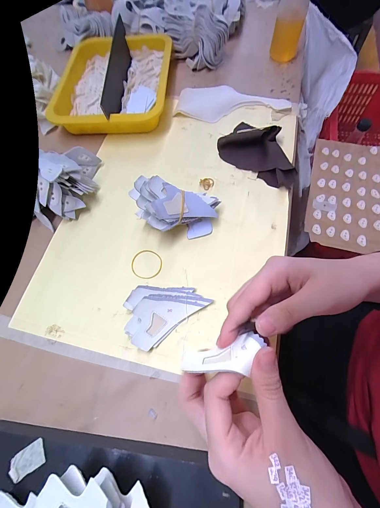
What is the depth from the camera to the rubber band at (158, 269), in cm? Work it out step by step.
Opposite edges: (130, 264), (162, 264)
Physical size across the view ~ 4.2 cm
Size in the image = 162 - 130 = 32 px
Focal length ~ 240 px
Distance from the camera = focal length * physical size / size in the image = 240 * 4.2 / 32 = 31.5 cm
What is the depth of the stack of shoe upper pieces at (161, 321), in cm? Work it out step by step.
Opposite edges: (130, 339), (195, 288)
Physical size across the view ~ 9.6 cm
Size in the image = sqrt((195 - 130)**2 + (339 - 288)**2) = 83 px
Distance from the camera = focal length * physical size / size in the image = 240 * 9.6 / 83 = 27.8 cm
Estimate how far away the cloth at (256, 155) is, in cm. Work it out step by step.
Opposite edges: (218, 138), (295, 180)
Physical size across the view ~ 13.3 cm
Size in the image = sqrt((295 - 218)**2 + (180 - 138)**2) = 88 px
Distance from the camera = focal length * physical size / size in the image = 240 * 13.3 / 88 = 36.3 cm
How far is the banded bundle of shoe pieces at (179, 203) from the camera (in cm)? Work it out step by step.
Opposite edges: (128, 193), (212, 223)
Physical size across the view ~ 11.4 cm
Size in the image = sqrt((212 - 128)**2 + (223 - 193)**2) = 89 px
Distance from the camera = focal length * physical size / size in the image = 240 * 11.4 / 89 = 30.7 cm
